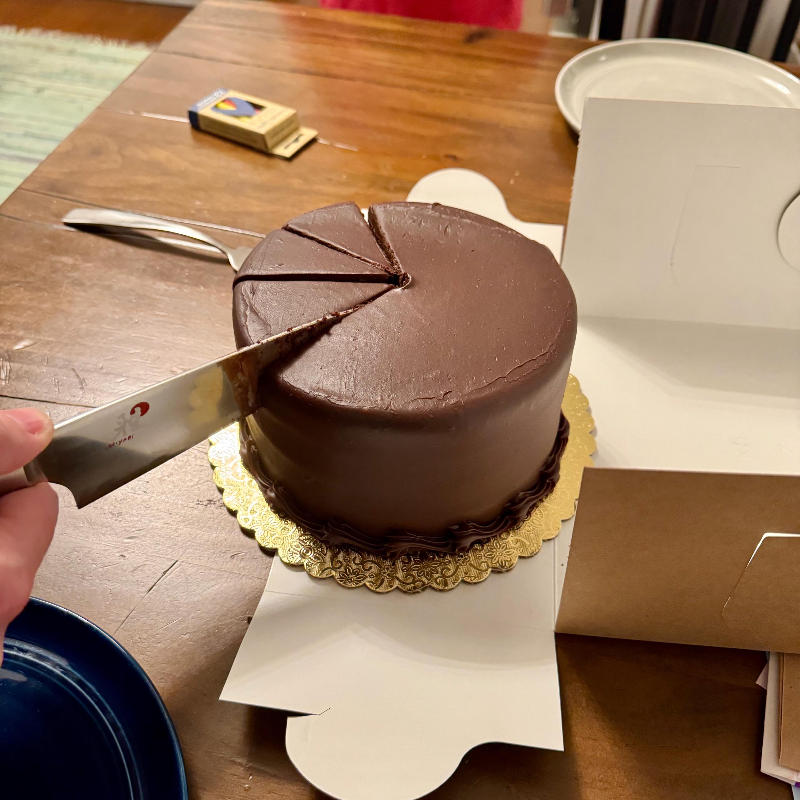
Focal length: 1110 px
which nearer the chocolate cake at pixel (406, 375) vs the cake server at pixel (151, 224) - The chocolate cake.
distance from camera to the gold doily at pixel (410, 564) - 0.655 m.
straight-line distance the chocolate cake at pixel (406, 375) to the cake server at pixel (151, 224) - 0.321 m.
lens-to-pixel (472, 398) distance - 0.602 m.
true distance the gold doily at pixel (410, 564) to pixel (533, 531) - 0.079 m.
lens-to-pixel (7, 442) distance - 0.521 m.
